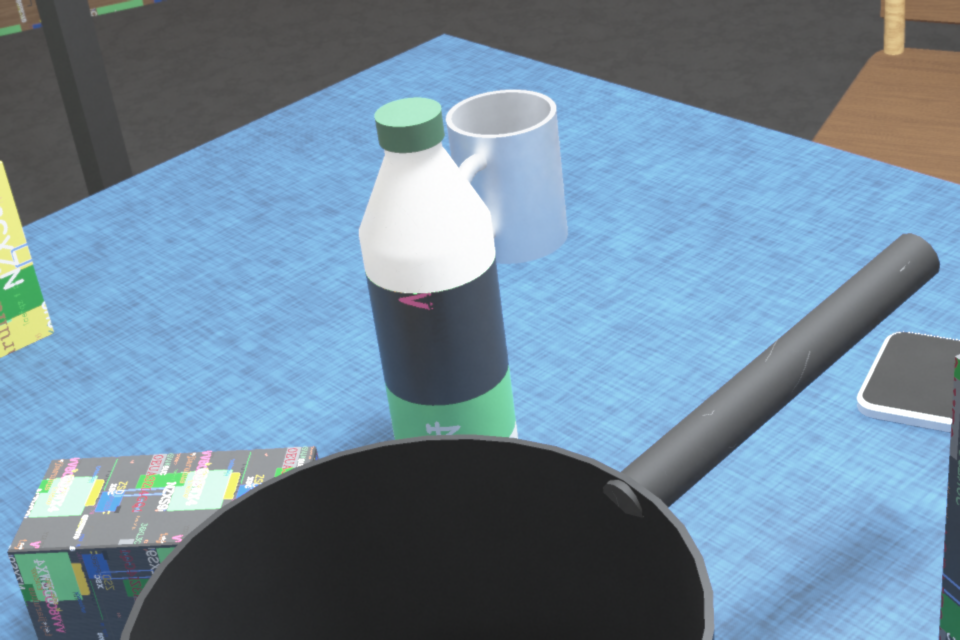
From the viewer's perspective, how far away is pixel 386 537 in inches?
24.52

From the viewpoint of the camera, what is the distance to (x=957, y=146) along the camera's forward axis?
1.952m

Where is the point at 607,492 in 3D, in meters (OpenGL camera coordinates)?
(0.047, -0.064, -0.576)

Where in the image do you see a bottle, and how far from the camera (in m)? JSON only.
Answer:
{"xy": [434, 285], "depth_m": 0.701}

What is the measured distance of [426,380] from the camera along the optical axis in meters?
0.729

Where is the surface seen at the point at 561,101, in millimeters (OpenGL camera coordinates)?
(60, 160, -1133)

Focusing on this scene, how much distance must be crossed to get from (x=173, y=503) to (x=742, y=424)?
242 millimetres

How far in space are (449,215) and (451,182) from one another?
1.5 centimetres

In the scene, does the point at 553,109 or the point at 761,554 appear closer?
the point at 761,554

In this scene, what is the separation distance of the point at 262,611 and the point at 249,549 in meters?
0.030

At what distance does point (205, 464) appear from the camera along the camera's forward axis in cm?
67.7

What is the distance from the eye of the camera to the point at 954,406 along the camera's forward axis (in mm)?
522

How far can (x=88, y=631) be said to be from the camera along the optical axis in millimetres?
663

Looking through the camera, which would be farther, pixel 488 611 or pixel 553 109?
pixel 553 109

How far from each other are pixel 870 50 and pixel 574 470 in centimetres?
295.9

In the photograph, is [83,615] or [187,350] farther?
[187,350]

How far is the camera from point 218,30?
3.914 meters

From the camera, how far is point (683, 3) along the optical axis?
371.3 cm
